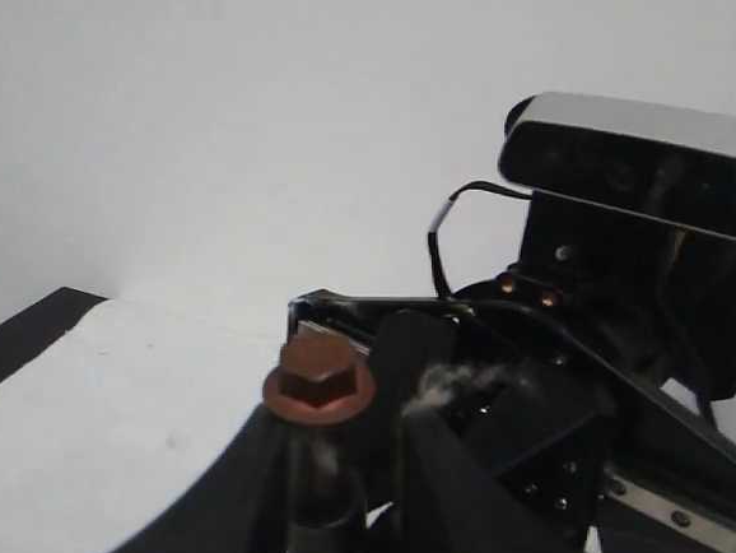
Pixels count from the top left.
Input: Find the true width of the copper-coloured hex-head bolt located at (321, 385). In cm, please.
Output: 1.9
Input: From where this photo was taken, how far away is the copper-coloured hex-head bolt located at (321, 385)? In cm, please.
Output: 10.4
